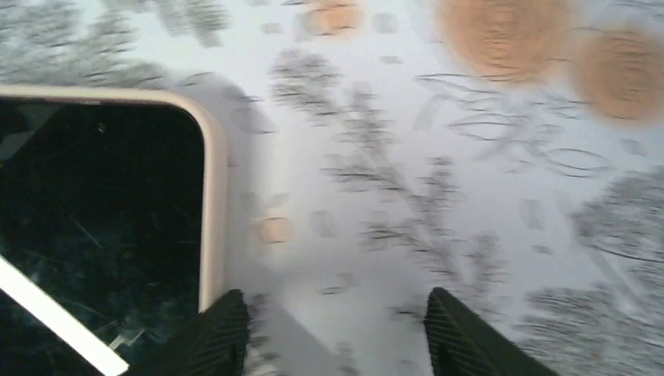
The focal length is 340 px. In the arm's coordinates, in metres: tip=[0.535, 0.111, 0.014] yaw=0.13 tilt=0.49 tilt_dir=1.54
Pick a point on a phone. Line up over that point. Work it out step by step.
Phone: pixel (113, 164)
Where the gripper would land: (339, 308)
Offset right in the image ≈ -0.062 m
Offset up in the image ≈ 0.041 m
Image right, in the arm's axes = (cos(yaw), sin(yaw)) = (cos(0.13), sin(0.13)) = (0.992, 0.130)
Image up, in the arm's axes = (-sin(yaw), cos(yaw)) = (-0.130, 0.992)
Move = offset right · image right + offset up · image up = -0.062 · (0.992, 0.130) + 0.041 · (-0.130, 0.992) = (-0.067, 0.033) m
New position = tip + move = (0.535, 0.111) + (-0.067, 0.033) = (0.468, 0.144) m
Length of the move = √((-0.067)² + 0.033²) = 0.075 m
Lined up before the move (within 0.02 m)? 0.075 ≥ 0.02, so no
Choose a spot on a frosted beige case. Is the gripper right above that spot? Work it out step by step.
Frosted beige case: pixel (63, 94)
Where the gripper would land: (339, 308)
Offset right in the image ≈ -0.074 m
Offset up in the image ≈ 0.060 m
Image right, in the arm's axes = (cos(yaw), sin(yaw)) = (cos(0.13), sin(0.13)) = (0.992, 0.130)
Image up, in the arm's axes = (-sin(yaw), cos(yaw)) = (-0.130, 0.992)
Move = offset right · image right + offset up · image up = -0.074 · (0.992, 0.130) + 0.060 · (-0.130, 0.992) = (-0.081, 0.050) m
New position = tip + move = (0.535, 0.111) + (-0.081, 0.050) = (0.454, 0.161) m
Length of the move = √((-0.081)² + 0.050²) = 0.095 m
Lined up (within 0.02 m)? 0.095 ≥ 0.02, so no
